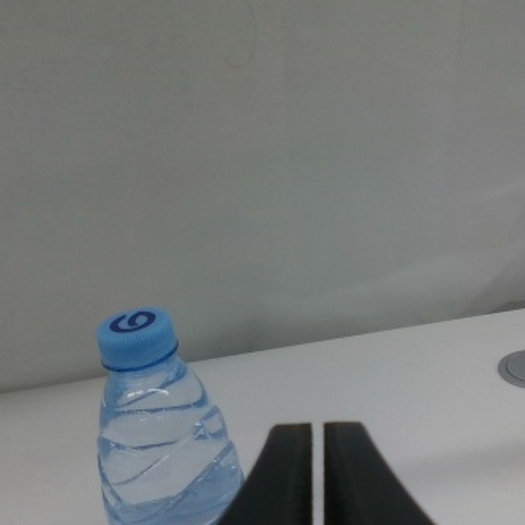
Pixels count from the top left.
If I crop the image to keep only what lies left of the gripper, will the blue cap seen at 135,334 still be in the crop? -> Yes
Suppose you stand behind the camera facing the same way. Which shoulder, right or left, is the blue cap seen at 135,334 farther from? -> Right
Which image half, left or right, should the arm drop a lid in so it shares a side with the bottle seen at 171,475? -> Left
